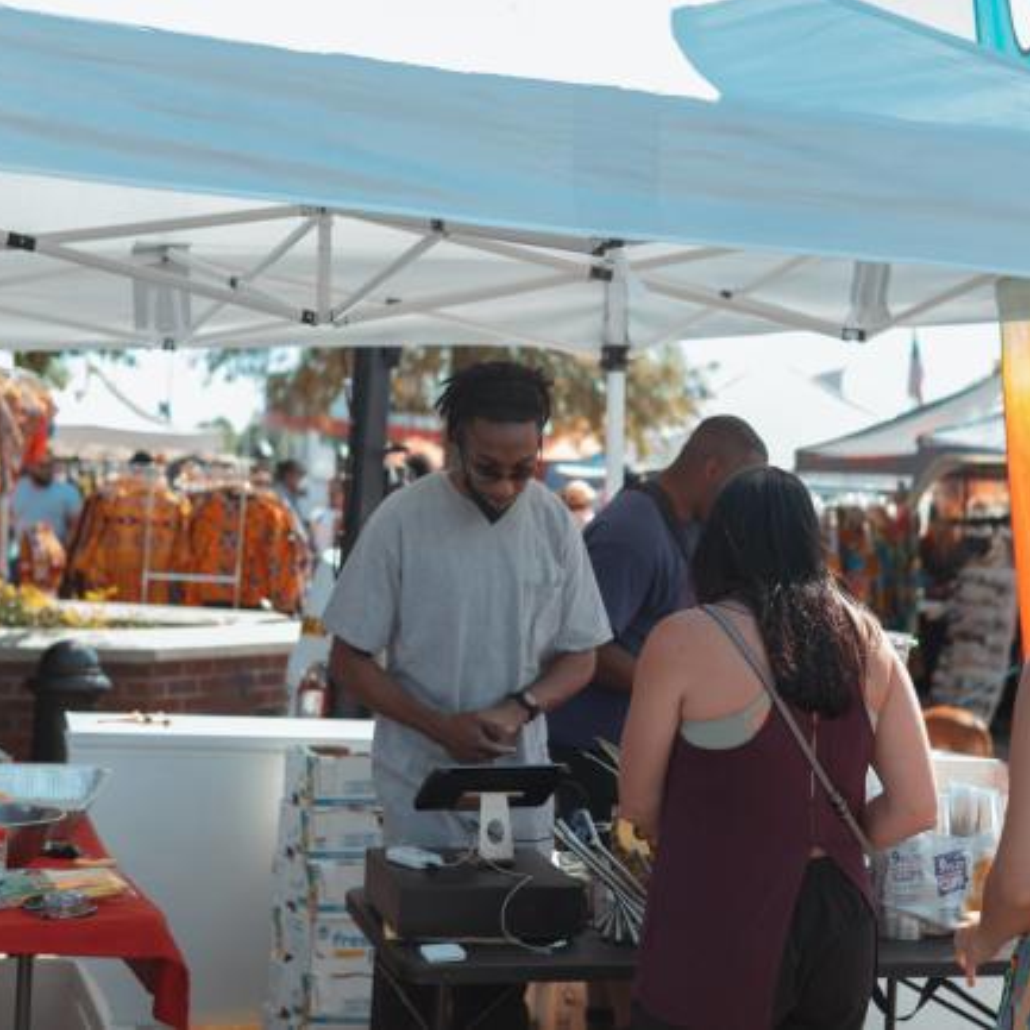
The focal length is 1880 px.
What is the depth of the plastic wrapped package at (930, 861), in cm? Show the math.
Edge pixels: (957, 784), (910, 939)
Physical size ≈ 33.5 cm
Size in the image = √((957 - 910)² + (939 - 784)²) = 162 px
Distance = focal length · physical size / size in the image = 1880 · 33.5 / 162 = 388.8 cm
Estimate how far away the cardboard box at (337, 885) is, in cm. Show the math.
Edge pixels: (306, 881), (363, 881)
Physical size ≈ 16.1 cm
Size in the image = 363 - 306 = 57 px
Distance = focal length · physical size / size in the image = 1880 · 16.1 / 57 = 531.0 cm
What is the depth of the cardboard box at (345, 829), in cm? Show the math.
Edge pixels: (301, 830), (380, 828)
Physical size ≈ 22.7 cm
Size in the image = √((380 - 301)² + (830 - 828)²) = 79 px
Distance = focal length · physical size / size in the image = 1880 · 22.7 / 79 = 540.2 cm
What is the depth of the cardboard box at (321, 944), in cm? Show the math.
Edge pixels: (273, 934), (369, 946)
Physical size ≈ 27.6 cm
Size in the image = √((369 - 273)² + (946 - 934)²) = 97 px
Distance = focal length · physical size / size in the image = 1880 · 27.6 / 97 = 534.9 cm
